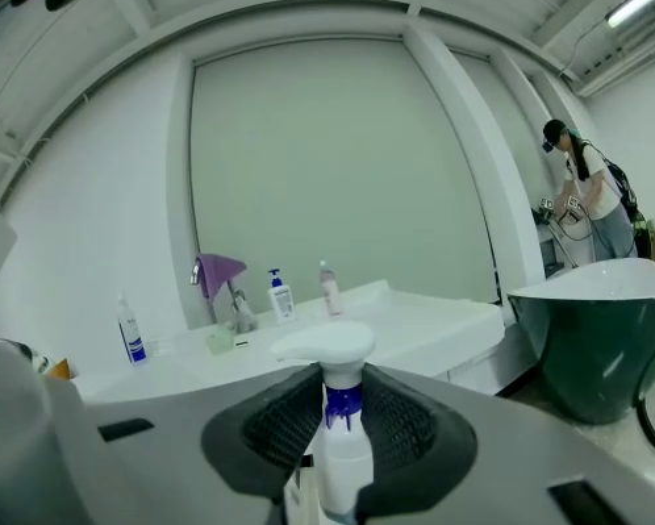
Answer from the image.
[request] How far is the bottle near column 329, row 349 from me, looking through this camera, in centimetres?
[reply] The depth is 9.6 centimetres.
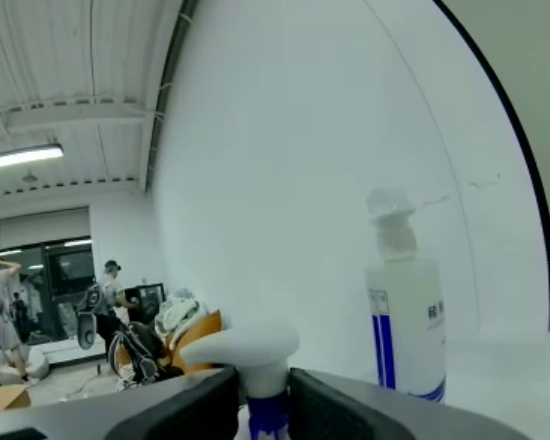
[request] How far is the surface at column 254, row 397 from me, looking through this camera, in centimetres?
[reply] The depth is 8.9 centimetres.
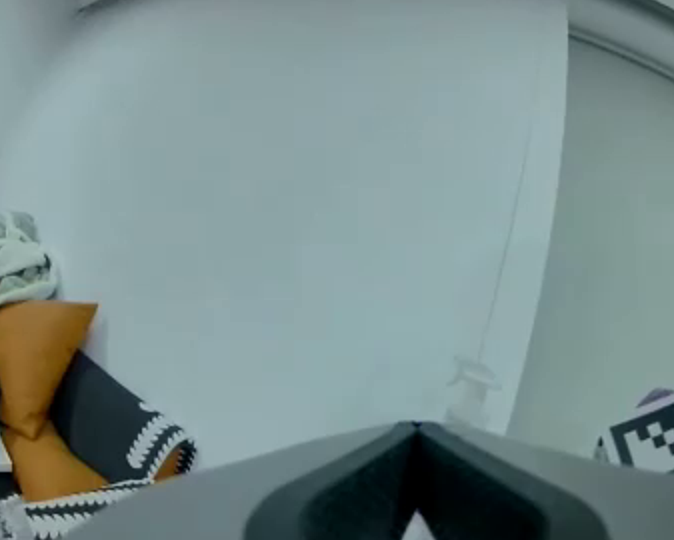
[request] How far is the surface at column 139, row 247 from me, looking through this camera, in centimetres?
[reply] The depth is 87.5 centimetres.
